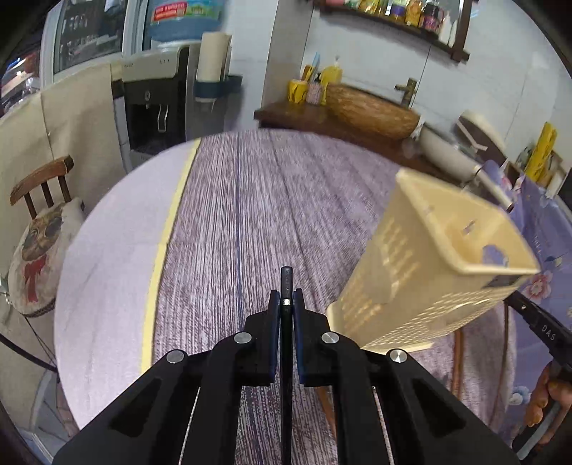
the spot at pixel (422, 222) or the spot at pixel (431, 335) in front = spot at pixel (422, 222)
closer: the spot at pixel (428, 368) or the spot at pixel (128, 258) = spot at pixel (428, 368)
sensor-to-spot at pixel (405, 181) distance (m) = 0.10
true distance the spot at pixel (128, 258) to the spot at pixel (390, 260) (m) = 0.26
